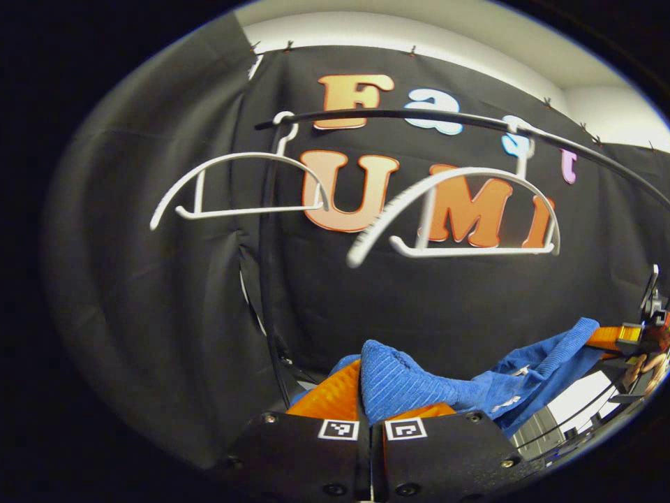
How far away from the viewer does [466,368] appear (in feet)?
2.84

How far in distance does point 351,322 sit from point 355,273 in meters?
0.26

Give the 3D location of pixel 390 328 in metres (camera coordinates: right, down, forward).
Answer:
(0.224, 0.371, 0.867)

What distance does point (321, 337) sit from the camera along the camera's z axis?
94.0 cm

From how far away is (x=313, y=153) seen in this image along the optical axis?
0.67 meters

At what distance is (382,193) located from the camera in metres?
0.71

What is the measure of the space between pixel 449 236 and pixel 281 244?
616mm

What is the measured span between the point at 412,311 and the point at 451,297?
171 mm

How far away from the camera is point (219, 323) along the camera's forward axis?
28.79 inches

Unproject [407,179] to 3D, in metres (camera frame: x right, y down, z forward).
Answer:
(0.235, -0.275, 0.686)

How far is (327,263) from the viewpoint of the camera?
0.81m

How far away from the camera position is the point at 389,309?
842mm

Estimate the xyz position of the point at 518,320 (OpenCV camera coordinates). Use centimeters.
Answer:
(85.1, 38.1, 74.6)

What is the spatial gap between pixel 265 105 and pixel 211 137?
0.798 ft

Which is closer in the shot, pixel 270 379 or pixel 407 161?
pixel 407 161

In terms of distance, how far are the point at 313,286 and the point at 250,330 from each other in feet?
1.29

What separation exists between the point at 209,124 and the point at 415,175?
2.439 feet

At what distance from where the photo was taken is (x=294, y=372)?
1055 millimetres

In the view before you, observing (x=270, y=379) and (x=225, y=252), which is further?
(x=270, y=379)

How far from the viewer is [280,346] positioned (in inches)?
38.15
